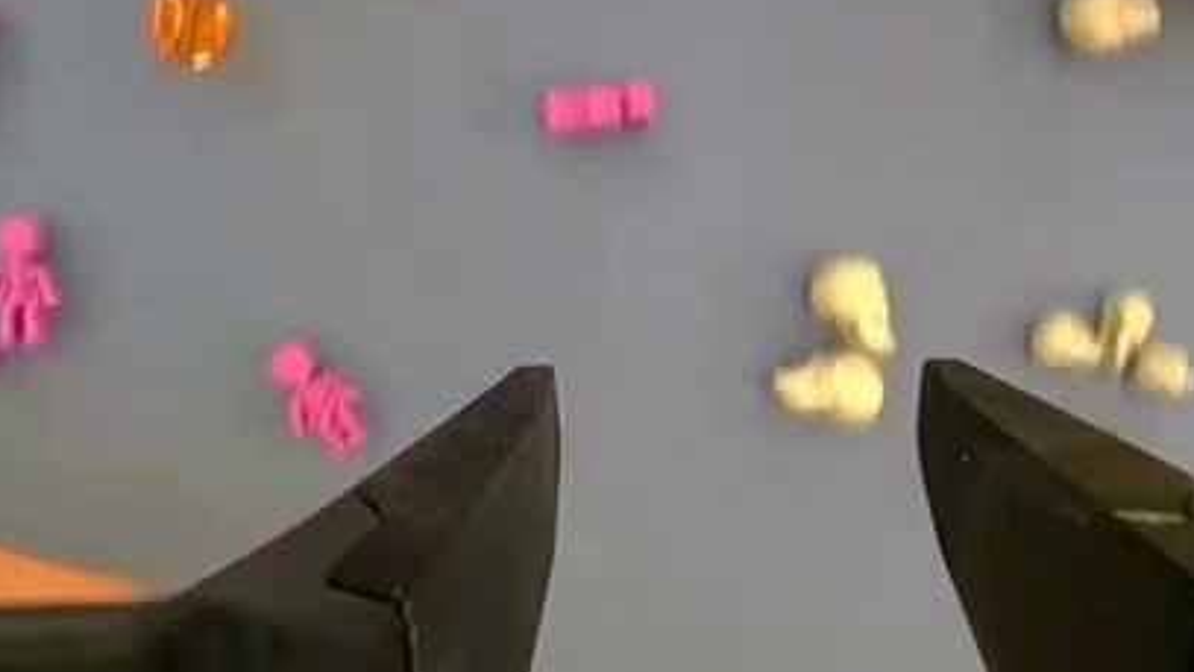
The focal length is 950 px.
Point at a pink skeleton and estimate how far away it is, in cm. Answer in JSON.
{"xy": [327, 403], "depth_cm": 26.6}
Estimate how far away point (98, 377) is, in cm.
26.4
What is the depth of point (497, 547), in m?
0.076
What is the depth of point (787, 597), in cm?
30.3
